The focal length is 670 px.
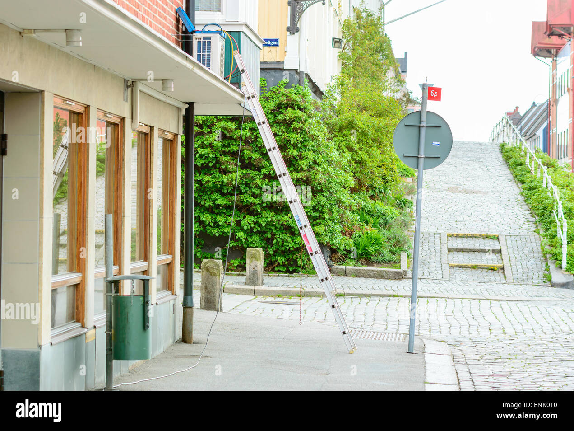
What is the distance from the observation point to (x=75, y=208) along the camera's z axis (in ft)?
19.8

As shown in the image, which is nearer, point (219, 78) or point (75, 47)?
point (75, 47)

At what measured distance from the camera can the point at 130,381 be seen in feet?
21.2

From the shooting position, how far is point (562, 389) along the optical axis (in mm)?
6506

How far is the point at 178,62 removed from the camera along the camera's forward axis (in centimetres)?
601

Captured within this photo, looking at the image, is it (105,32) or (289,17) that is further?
(289,17)

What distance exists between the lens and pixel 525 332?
10.1m

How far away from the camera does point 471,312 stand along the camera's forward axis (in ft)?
40.0

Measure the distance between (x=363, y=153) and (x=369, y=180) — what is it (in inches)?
41.3

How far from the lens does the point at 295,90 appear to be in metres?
16.8

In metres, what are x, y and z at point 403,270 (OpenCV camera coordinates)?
(2.87, 1.36, 16.53)

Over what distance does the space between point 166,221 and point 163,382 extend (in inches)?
104

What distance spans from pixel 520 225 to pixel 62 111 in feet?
61.1

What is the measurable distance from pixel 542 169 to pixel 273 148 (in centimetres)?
2338

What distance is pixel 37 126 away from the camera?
5.17 m

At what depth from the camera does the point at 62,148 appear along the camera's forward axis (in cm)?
576

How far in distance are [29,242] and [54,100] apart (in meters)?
1.21

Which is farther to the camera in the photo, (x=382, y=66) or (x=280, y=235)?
(x=382, y=66)

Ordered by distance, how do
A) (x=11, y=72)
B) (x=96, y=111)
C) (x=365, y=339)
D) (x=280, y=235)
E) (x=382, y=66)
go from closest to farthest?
(x=11, y=72), (x=96, y=111), (x=365, y=339), (x=280, y=235), (x=382, y=66)

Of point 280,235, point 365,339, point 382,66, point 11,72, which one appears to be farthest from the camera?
point 382,66

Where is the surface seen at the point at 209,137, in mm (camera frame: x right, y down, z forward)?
(-1909, -1920, 16421)

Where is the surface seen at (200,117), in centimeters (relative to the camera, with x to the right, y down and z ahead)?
(-216, -243, 1665)

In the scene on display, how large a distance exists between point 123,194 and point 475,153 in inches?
1314
